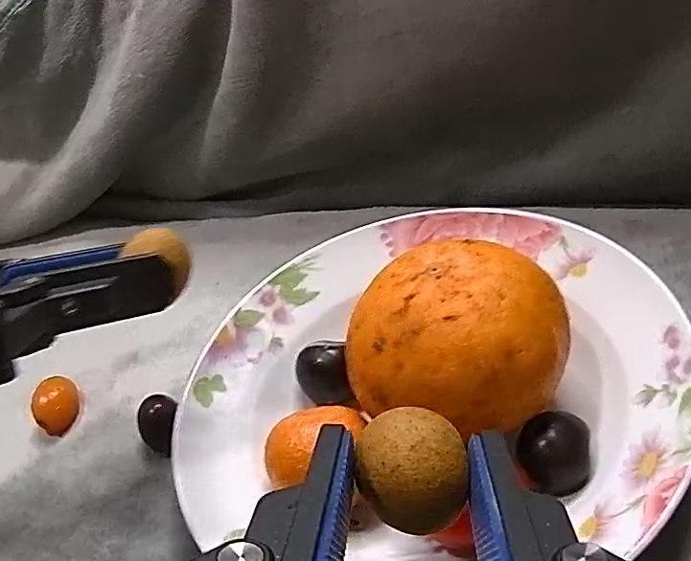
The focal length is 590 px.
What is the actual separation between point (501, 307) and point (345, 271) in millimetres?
102

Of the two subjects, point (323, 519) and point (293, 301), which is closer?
point (323, 519)

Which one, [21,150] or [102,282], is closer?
[102,282]

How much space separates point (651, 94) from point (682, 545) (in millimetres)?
192

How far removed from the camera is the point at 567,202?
0.934ft

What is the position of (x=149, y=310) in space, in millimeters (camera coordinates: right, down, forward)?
(-62, 9, 179)

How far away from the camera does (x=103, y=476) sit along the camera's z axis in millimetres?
230

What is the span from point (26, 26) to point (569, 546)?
0.39 m

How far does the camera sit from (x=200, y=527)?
16.6 centimetres

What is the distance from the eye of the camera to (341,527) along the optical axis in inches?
3.67

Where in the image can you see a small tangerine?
(304, 449)

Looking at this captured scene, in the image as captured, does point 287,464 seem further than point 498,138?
No

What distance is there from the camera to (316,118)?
293 mm

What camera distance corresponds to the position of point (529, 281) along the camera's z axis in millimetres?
168

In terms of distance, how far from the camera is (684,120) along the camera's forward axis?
23.1 cm

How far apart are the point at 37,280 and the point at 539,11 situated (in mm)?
216

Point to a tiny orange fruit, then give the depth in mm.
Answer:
(55,403), 253 mm

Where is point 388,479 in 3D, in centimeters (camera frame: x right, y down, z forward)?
(0.8, 3.9, 11.1)

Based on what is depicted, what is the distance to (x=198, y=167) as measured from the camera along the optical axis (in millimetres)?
348

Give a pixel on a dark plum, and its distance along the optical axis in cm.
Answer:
(157, 420), 22.5 cm
